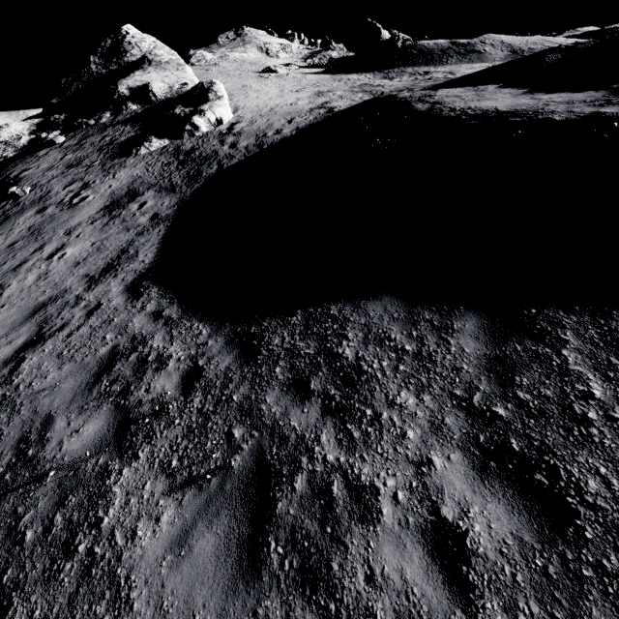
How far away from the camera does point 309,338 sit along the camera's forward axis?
5.05m

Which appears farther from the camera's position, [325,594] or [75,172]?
[75,172]

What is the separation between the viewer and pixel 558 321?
4184 mm

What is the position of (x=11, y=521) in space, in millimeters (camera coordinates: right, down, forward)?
(-3822, 2720, 3965)

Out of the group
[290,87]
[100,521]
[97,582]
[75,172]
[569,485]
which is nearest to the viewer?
[569,485]

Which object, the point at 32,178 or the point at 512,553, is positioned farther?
the point at 32,178

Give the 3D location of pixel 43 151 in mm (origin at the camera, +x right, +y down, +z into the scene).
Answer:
(-21537, -12781, 25016)

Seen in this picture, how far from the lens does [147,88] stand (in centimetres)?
2839

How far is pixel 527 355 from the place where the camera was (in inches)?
156

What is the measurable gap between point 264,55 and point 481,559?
60.2 m

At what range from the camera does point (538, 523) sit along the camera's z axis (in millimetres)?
2828

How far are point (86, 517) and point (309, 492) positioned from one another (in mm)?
2782

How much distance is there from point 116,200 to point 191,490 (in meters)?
14.7

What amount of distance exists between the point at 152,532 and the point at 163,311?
172 inches

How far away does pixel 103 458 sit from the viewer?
14.1 ft

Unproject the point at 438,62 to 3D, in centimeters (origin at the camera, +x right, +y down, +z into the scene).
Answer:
(1313, -2514, 3148)

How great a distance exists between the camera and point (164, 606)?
296cm

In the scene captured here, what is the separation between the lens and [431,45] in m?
34.1

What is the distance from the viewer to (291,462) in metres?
3.65

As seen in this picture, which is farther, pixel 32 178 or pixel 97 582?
pixel 32 178

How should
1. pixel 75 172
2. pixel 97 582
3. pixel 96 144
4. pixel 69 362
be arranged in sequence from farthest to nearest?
pixel 96 144, pixel 75 172, pixel 69 362, pixel 97 582

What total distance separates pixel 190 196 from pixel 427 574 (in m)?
13.7

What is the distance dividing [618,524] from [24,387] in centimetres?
857
